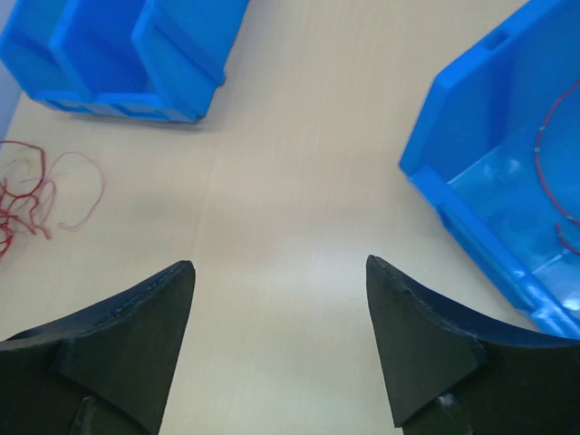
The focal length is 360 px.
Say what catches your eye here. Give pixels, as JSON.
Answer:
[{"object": "red cable", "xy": [537, 163]}]

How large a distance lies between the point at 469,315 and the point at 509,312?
176mm

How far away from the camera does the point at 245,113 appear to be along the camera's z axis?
381 mm

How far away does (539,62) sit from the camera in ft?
0.62

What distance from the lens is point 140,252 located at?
1.305ft

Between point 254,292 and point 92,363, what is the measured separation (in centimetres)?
24.6

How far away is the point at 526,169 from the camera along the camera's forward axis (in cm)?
24.1

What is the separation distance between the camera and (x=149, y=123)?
452 millimetres

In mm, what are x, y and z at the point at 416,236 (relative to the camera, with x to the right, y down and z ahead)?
(93, 13, 267)

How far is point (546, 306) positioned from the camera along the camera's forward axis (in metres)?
0.18

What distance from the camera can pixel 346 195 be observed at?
302 mm

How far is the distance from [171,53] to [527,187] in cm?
32.5

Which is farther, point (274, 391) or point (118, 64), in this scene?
point (118, 64)

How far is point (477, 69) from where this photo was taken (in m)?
0.17

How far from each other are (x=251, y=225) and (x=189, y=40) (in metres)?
0.19

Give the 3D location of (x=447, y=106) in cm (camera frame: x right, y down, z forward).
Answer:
(7.9, -5.8, 18.1)

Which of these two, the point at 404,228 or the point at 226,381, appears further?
the point at 226,381

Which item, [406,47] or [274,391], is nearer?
[274,391]
